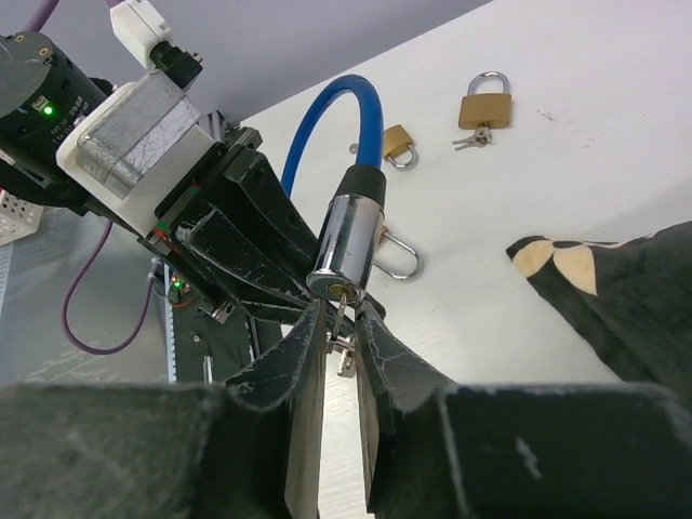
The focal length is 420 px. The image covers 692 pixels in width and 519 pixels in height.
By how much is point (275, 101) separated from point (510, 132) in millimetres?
451

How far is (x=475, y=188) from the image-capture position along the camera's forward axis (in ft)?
1.805

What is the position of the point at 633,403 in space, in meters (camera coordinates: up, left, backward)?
(-0.012, -0.023, -0.034)

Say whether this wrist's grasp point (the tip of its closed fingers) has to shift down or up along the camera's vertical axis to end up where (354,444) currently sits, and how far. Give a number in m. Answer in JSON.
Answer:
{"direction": "down", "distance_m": 0.185}

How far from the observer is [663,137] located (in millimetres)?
499

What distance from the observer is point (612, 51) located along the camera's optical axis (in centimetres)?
57.3

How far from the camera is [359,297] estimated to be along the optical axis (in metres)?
0.162

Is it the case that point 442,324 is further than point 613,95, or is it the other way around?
point 613,95

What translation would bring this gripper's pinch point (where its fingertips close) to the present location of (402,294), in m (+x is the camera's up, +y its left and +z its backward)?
(-0.025, -0.072, -0.370)

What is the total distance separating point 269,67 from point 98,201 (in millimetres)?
589

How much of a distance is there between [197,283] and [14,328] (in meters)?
0.680

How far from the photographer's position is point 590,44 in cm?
59.0

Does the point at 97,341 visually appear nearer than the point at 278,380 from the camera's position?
No

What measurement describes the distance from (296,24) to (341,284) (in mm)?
674

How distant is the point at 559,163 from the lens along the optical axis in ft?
1.733

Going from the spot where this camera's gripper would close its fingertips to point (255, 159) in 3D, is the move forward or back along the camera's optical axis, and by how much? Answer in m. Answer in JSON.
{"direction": "forward", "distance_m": 0.052}

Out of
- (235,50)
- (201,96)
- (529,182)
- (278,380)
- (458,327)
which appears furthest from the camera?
(201,96)

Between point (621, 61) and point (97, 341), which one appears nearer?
point (621, 61)

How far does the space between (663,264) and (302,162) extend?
1.609 feet

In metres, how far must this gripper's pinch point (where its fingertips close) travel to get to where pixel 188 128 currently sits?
0.087

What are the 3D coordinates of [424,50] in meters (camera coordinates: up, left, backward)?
(0.346, -0.129, -0.689)

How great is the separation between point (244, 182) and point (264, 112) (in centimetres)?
59.9

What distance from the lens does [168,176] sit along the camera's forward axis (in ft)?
0.637

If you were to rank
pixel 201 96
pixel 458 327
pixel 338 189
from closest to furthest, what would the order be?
pixel 338 189 < pixel 458 327 < pixel 201 96

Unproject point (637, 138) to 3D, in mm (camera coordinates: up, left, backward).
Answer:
(149, -355, -509)

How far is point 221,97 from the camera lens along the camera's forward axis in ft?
2.550

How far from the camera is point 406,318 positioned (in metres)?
0.504
